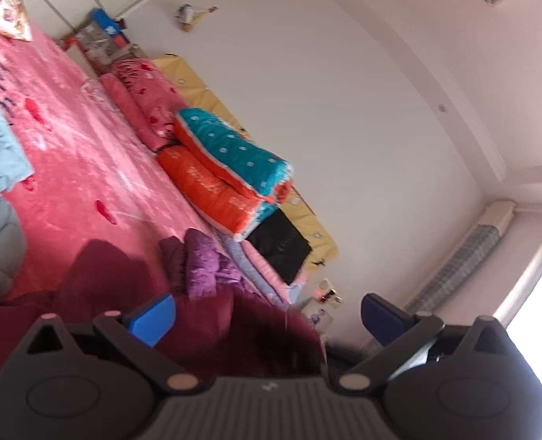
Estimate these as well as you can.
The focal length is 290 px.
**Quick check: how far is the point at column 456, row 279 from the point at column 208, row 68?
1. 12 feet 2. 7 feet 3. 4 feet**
2

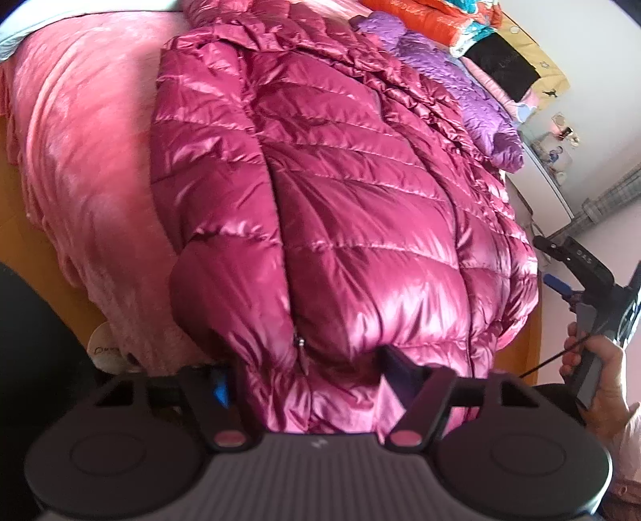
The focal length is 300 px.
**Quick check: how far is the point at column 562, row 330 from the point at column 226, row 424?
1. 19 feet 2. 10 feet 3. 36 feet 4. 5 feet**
4

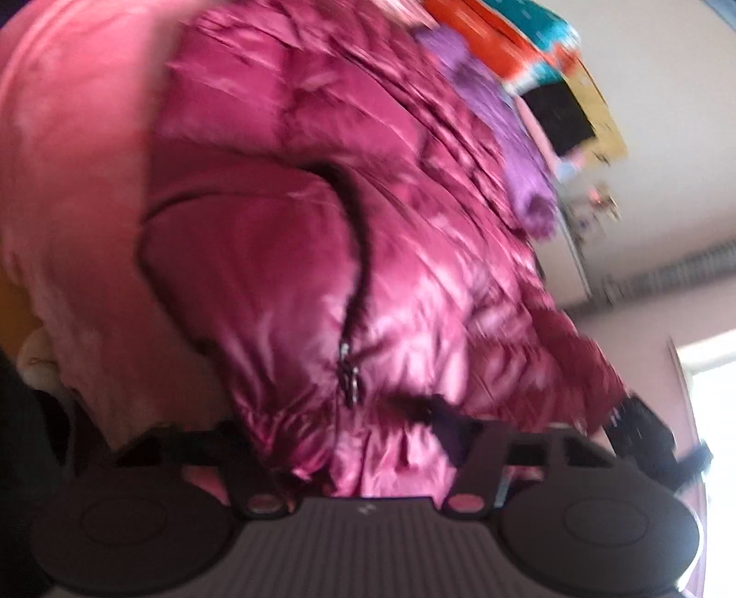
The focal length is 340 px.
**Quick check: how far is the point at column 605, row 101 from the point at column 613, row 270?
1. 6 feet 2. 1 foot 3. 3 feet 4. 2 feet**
3

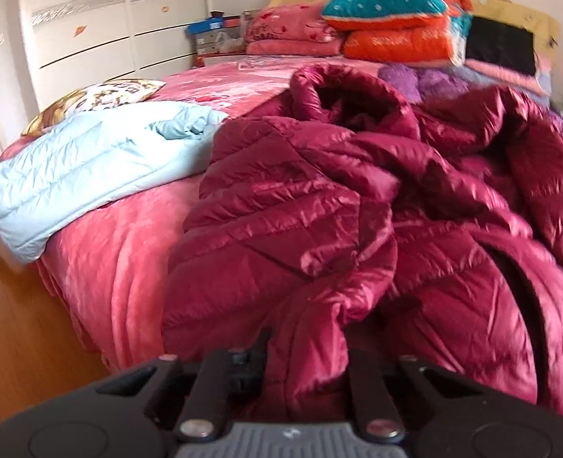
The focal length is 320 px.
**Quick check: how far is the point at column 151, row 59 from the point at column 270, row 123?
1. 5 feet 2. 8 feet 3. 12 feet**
2

